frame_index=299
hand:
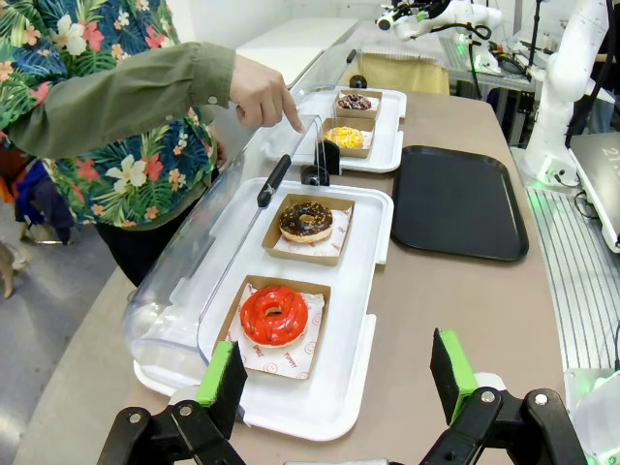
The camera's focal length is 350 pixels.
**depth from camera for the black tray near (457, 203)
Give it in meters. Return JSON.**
{"value_m": 0.657}

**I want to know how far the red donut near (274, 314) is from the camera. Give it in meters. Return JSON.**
{"value_m": 0.479}

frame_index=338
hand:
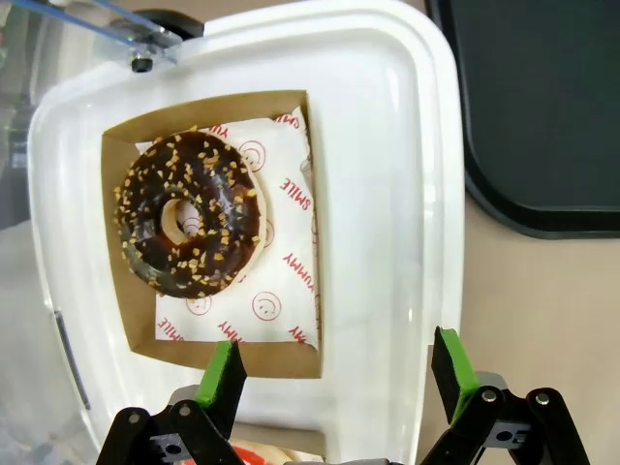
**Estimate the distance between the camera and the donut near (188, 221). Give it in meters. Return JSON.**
{"value_m": 0.193}

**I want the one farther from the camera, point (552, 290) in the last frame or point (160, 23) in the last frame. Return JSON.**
{"value": "point (552, 290) in the last frame"}

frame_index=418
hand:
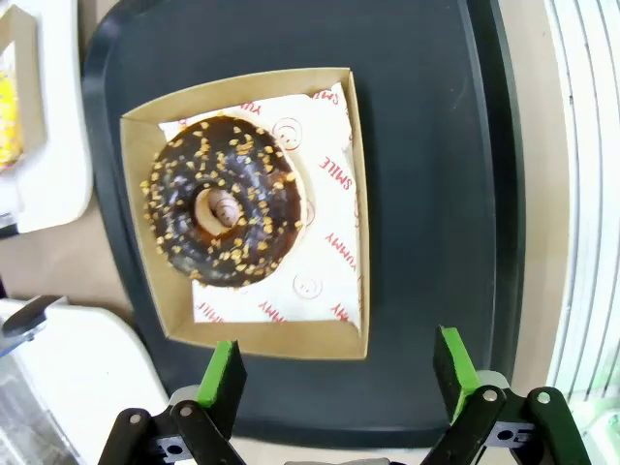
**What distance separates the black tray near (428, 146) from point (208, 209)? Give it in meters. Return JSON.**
{"value_m": 0.123}

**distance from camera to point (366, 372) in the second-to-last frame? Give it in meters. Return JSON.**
{"value_m": 0.202}

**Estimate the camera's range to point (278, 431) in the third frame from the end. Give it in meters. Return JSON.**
{"value_m": 0.359}

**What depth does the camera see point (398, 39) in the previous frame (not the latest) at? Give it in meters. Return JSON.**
{"value_m": 0.150}

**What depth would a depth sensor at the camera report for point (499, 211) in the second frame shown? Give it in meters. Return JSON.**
{"value_m": 0.166}

